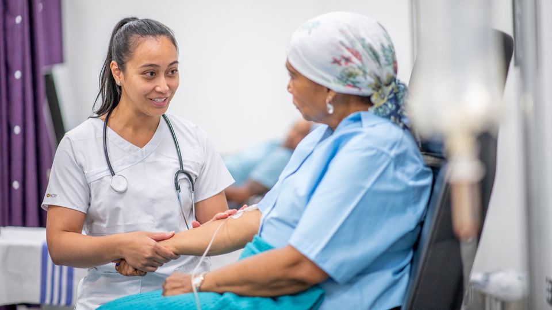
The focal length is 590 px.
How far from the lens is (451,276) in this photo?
1.27 m

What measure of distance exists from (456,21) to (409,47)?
2.11m

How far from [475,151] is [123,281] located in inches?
41.5

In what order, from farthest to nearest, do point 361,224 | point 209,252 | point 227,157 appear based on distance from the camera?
point 227,157 > point 209,252 > point 361,224

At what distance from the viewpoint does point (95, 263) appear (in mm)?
1608

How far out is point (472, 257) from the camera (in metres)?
1.21

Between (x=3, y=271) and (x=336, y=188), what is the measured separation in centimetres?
210

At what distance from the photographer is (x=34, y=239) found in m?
2.77

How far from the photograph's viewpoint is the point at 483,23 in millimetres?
1012

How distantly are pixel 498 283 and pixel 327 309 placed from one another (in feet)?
1.17

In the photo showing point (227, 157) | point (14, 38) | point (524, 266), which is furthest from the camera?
point (227, 157)

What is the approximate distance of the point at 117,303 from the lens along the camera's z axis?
1381 mm

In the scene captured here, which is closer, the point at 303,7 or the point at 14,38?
the point at 14,38

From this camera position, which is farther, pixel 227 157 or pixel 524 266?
pixel 227 157

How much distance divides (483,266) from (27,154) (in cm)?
262

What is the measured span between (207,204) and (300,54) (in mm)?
689

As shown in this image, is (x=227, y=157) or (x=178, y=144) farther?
(x=227, y=157)

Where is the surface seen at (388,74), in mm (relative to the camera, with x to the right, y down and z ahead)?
(248, -178, 1297)

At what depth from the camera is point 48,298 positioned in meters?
2.72

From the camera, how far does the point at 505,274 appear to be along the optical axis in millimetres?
1058

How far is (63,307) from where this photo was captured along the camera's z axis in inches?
128

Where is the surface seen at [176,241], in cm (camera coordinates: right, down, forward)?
(-26, 23, 154)

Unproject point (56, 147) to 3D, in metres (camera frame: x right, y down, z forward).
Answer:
(-1.23, -0.04, 3.29)
